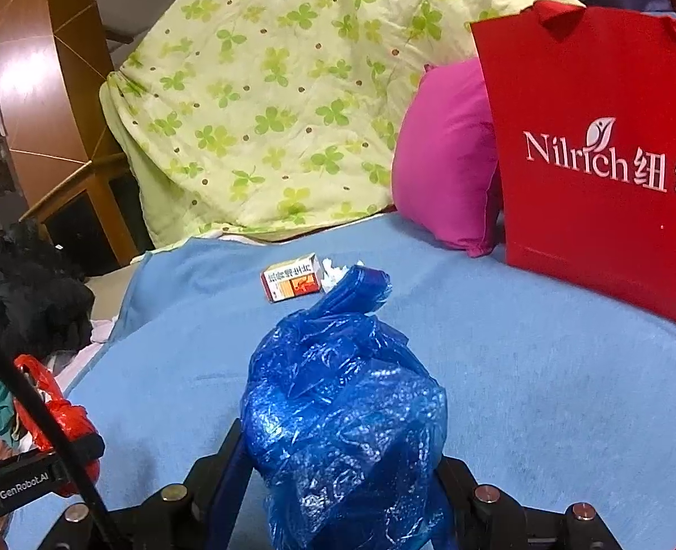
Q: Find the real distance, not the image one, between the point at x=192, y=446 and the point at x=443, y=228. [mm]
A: 472 millimetres.
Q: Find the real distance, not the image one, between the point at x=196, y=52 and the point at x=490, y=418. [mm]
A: 1287 millimetres.
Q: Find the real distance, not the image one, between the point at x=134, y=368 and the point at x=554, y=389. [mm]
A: 572 millimetres.
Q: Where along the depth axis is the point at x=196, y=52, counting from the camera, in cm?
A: 94.3 centimetres.
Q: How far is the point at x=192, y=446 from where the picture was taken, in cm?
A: 29.5 centimetres.
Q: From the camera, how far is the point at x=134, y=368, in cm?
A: 47.8 centimetres.
